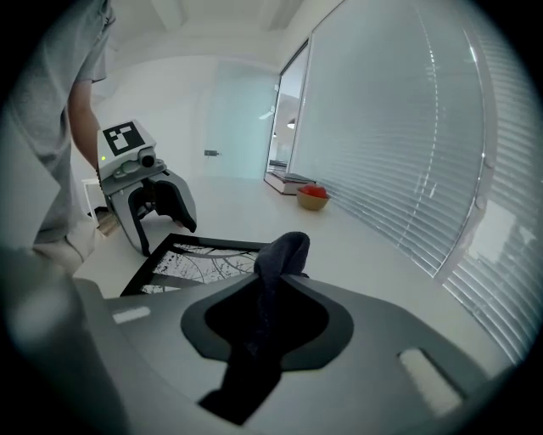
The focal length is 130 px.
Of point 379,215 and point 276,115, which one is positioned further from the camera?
point 276,115

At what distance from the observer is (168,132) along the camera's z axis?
124.2 cm

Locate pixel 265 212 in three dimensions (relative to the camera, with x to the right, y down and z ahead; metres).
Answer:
(-0.016, -0.003, 0.312)

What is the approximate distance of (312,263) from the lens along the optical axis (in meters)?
0.175

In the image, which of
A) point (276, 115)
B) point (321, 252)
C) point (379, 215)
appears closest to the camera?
point (321, 252)

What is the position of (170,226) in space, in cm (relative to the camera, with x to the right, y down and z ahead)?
(-18.6, 2.2, 19.8)

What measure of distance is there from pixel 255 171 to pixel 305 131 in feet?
3.791

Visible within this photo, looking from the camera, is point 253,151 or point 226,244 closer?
point 226,244

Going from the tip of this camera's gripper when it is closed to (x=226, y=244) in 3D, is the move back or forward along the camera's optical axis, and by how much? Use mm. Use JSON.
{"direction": "forward", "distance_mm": 66}

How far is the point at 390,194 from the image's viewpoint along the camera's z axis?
1.025 ft

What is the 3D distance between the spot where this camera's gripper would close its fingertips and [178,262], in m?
0.107

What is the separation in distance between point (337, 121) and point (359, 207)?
44.2cm

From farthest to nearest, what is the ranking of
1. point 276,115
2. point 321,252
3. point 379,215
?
point 276,115
point 379,215
point 321,252

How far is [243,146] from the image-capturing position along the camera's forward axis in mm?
1639

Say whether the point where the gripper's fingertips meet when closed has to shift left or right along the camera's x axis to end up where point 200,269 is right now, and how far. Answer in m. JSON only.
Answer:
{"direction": "left", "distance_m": 0.075}

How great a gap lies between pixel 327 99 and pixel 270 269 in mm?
892

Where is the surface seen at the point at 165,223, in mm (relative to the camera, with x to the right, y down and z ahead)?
(-204, 17, 204)

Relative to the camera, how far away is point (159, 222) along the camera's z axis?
202 mm

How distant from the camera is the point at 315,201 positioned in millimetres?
348

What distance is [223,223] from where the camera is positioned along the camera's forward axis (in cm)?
23.9

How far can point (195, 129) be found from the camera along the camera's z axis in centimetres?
135.0

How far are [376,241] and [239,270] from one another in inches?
12.42

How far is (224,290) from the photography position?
0.072 m

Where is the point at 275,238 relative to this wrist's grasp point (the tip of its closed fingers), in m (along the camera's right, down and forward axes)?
(0.012, -0.011, 0.114)

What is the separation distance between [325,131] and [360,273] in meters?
0.725

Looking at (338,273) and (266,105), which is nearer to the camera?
(338,273)

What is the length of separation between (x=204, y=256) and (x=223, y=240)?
1.48 inches
